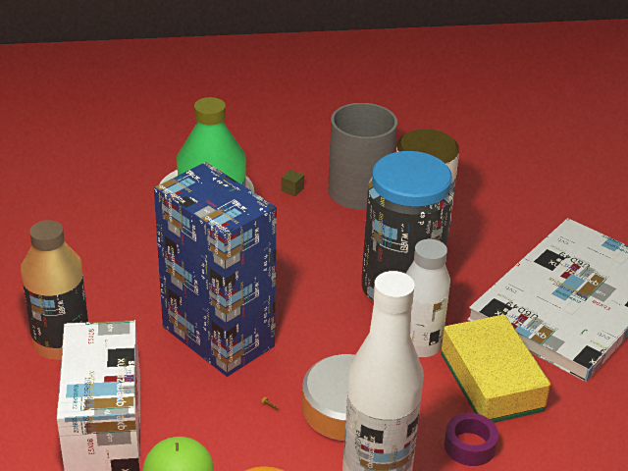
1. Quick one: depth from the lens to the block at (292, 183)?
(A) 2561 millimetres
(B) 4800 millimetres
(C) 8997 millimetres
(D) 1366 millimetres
(D)
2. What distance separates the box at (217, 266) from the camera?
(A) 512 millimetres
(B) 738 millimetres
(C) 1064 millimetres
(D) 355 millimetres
(C)
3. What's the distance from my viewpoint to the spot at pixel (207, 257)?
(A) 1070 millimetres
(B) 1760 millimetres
(A)
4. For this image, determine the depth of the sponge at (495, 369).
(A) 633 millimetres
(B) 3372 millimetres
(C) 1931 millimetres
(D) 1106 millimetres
(D)
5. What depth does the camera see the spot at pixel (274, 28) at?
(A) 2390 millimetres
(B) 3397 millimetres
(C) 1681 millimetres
(C)
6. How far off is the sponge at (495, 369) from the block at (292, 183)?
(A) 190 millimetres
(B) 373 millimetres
(B)
